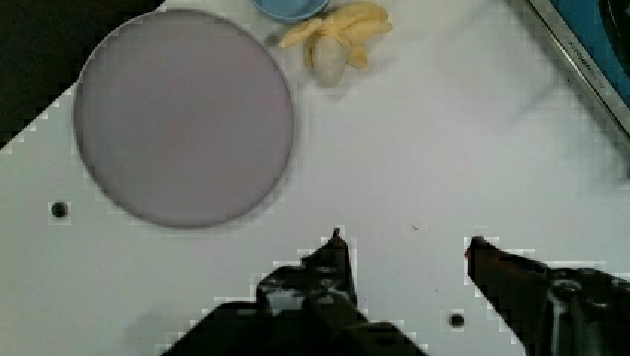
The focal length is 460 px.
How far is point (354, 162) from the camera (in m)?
0.54
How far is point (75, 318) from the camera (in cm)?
54.0
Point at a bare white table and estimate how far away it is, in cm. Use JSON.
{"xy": [415, 147], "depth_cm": 54.2}
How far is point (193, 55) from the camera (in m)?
0.52
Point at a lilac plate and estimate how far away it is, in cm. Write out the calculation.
Location: (184, 116)
Opposite edges: (73, 119), (293, 119)
Size in the image = 293 − 73 = 220 px
Real size ≈ 24.2 cm
Distance = focal length × real size / size in the image = 460 × 24.2 / 220 = 50.6 cm
